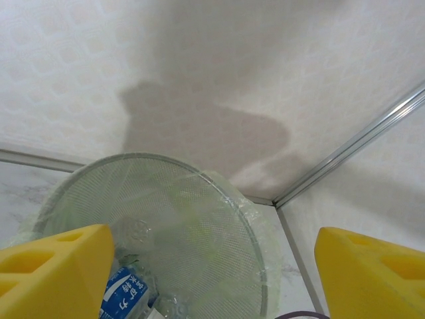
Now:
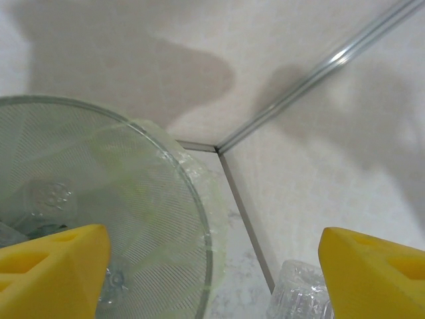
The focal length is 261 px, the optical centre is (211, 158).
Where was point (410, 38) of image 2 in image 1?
out of view
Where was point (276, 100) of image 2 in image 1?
[332, 154]
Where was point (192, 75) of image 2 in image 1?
[251, 134]
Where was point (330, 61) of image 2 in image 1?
[387, 115]
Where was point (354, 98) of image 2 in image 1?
[416, 151]
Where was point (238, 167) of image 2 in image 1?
[296, 221]
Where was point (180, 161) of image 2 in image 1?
[240, 206]
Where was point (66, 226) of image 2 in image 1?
[144, 258]
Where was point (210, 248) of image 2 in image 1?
[265, 283]
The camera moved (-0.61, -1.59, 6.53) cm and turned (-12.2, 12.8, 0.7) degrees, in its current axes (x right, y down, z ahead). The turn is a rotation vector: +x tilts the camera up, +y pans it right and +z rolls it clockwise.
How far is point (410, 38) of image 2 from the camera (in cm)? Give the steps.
In image 1: out of view, so can't triangulate
Estimated depth ≈ 59.9 cm
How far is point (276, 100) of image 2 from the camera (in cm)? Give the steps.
In image 1: (332, 154)
Lens distortion: small
Corrected for the turn = (332, 154) rotated by (12.2, -12.8, -0.7) degrees = (268, 98)
Parallax in x = 268 - 276 = -8 px, too small to triangulate
Estimated depth ≈ 79.9 cm
